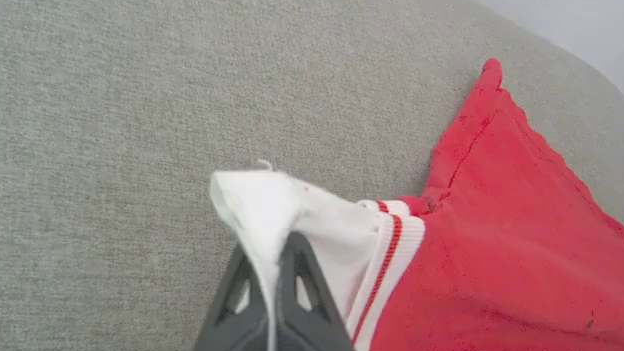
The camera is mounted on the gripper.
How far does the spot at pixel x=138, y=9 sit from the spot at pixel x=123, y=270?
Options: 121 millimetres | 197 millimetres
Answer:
121 millimetres
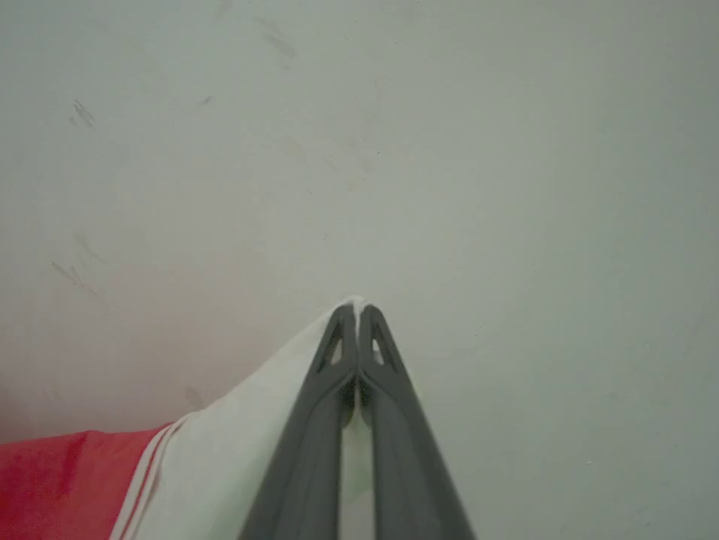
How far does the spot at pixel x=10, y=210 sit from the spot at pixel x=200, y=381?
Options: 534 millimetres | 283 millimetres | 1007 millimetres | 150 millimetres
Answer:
150 millimetres
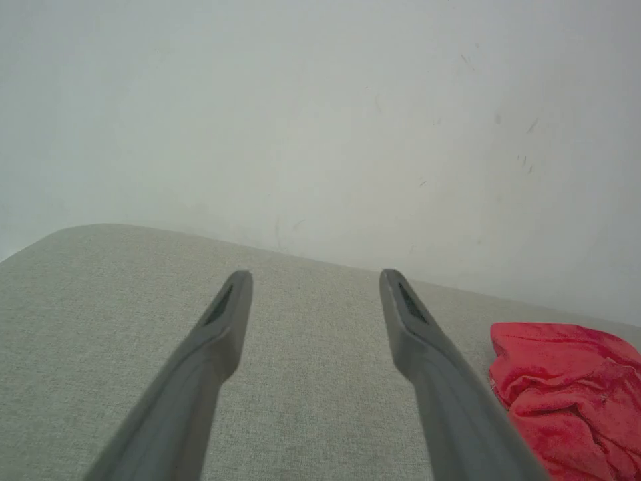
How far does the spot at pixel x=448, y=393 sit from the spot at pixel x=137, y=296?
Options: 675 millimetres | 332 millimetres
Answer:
332 millimetres
